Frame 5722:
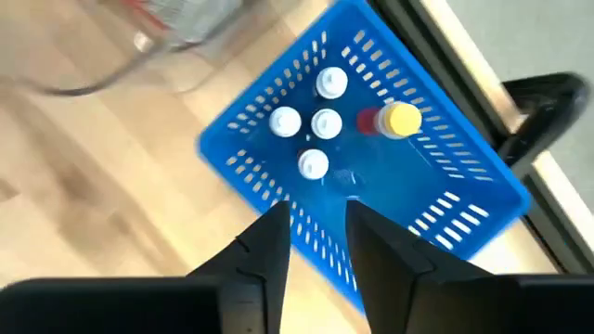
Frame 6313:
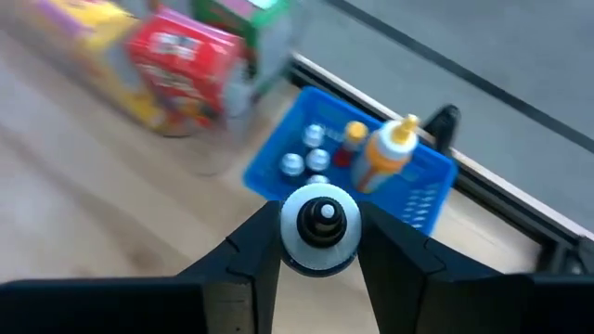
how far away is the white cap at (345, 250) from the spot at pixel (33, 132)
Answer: 36 centimeters.
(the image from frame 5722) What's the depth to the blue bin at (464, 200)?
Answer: 21 centimeters.
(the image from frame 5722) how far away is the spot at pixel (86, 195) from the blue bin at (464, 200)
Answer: 26 centimeters.
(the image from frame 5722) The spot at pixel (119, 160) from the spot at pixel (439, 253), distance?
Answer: 21 centimeters.
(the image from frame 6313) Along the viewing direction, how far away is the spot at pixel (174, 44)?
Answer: 21 centimeters.
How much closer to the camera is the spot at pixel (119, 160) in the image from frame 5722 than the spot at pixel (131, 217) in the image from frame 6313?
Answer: 7 centimeters.
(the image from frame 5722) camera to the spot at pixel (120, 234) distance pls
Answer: 22 centimeters.
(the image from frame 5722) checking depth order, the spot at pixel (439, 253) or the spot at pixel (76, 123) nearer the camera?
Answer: The spot at pixel (439, 253).
